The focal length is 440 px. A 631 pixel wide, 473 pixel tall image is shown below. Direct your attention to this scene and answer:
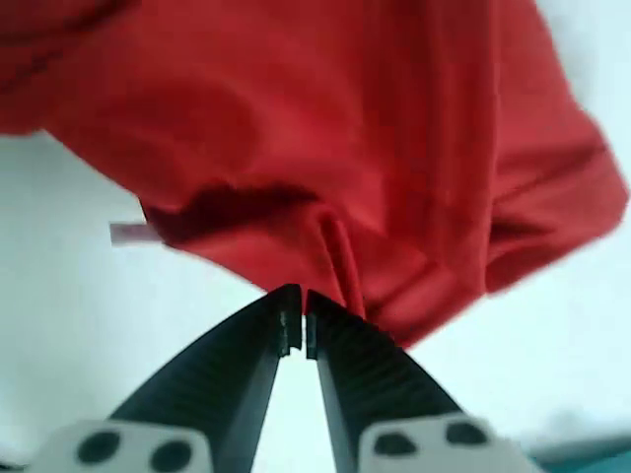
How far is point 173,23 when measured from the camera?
0.389ft

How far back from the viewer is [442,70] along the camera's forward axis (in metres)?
0.124

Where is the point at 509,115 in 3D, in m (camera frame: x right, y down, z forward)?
(0.055, -0.036, 0.133)

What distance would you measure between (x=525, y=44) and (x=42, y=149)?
0.541 ft

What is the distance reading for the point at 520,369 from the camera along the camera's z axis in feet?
0.651

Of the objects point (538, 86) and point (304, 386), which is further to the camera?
point (304, 386)

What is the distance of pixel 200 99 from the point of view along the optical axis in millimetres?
129

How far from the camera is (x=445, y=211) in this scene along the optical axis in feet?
0.476

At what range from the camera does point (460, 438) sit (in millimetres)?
74

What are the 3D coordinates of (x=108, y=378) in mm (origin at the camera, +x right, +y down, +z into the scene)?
(-102, 67, 212)

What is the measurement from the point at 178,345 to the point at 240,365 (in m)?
0.115

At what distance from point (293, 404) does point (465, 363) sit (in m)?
0.083

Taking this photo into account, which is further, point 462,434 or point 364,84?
point 364,84

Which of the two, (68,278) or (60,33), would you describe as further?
(68,278)

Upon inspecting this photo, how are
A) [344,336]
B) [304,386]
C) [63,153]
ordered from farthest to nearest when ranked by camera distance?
[304,386] → [63,153] → [344,336]

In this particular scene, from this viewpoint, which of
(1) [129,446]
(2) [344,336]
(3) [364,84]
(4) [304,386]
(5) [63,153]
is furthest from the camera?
(4) [304,386]

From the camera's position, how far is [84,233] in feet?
0.584

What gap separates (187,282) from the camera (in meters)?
0.186

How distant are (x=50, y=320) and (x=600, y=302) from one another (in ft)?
0.769

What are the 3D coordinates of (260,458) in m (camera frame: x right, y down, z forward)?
(-0.033, 0.116, 0.233)

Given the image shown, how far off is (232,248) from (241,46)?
0.206 ft

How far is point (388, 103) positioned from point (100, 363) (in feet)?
0.573

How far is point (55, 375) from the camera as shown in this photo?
21.3 cm
